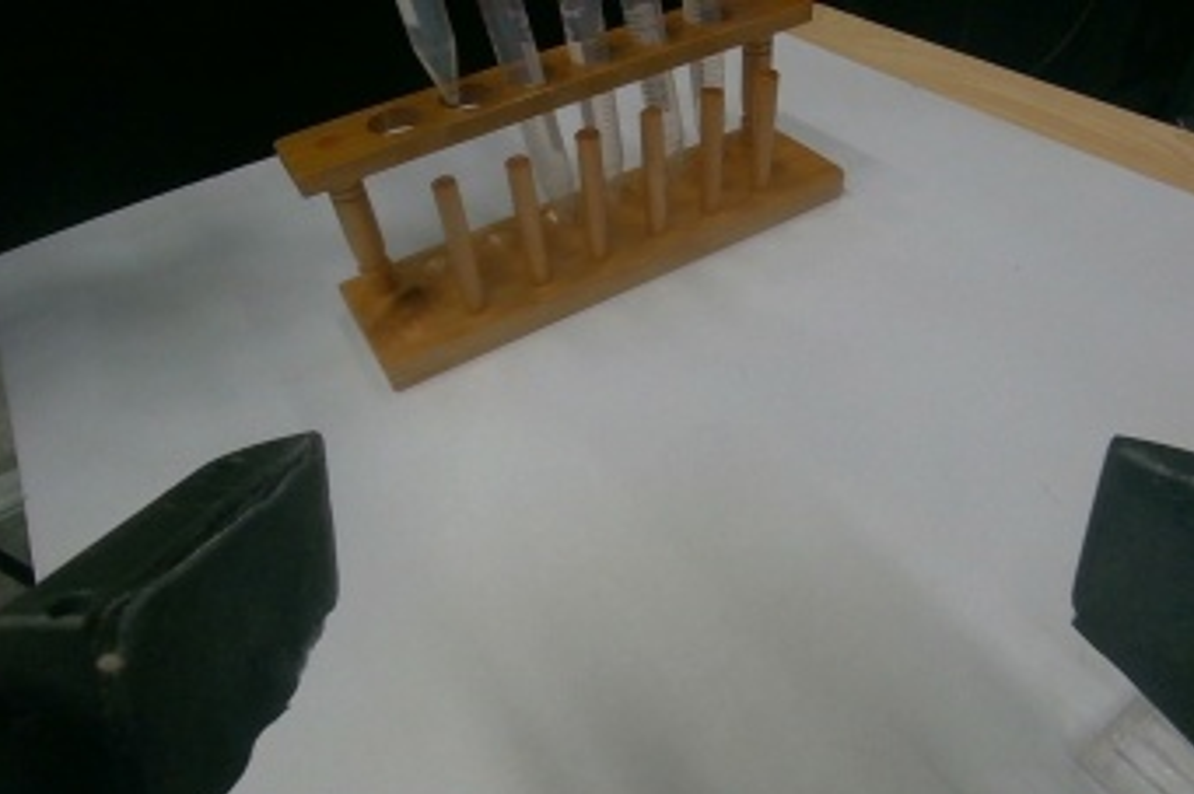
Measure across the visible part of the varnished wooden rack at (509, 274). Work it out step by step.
True size ≈ 19.7 cm
Edges: (357, 257), (776, 78)
Apparent size = sqrt((776 - 357)^2 + (257 - 78)^2) = 456 px
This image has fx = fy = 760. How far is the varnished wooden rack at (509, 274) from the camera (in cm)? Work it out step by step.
Depth = focal length * true size / apparent size = 760 * 19.7 / 456 = 32.8 cm
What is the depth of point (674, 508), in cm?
26.3
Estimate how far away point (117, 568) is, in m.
0.060
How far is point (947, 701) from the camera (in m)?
0.211
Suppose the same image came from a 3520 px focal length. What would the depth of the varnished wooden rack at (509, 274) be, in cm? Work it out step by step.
Depth = focal length * true size / apparent size = 3520 * 19.7 / 456 = 152.1 cm
